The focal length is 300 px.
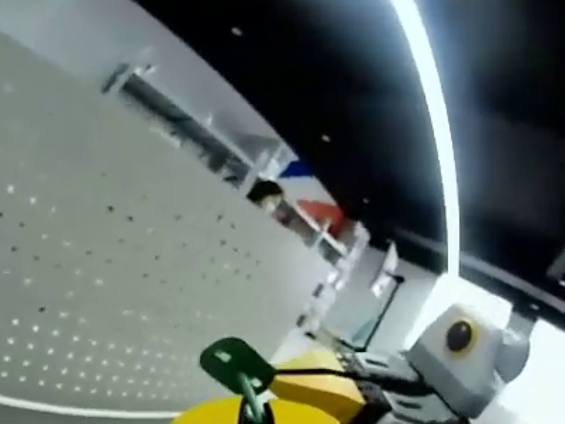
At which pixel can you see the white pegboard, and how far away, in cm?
[62, 237], 22.9 cm

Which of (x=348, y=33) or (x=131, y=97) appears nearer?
(x=348, y=33)

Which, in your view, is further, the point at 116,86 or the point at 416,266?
the point at 416,266

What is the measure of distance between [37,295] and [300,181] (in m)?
4.12

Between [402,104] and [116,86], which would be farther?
[402,104]

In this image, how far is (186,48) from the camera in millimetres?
2571

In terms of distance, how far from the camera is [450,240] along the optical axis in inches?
143.73

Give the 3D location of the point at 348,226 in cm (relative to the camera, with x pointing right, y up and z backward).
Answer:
(119.6, -23.3, -532.6)

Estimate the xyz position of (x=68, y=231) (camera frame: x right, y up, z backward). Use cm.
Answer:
(-20.3, -1.2, -23.2)

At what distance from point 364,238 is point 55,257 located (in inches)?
220.48

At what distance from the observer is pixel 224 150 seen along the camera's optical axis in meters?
2.71

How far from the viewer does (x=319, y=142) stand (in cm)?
359.2

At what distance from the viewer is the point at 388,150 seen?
3174 mm

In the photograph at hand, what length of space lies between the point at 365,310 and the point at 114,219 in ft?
17.40

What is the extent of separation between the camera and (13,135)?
173 millimetres

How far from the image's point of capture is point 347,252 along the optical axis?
498.6 centimetres

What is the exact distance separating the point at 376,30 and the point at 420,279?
453.3 cm

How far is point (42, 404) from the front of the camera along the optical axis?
0.729 ft
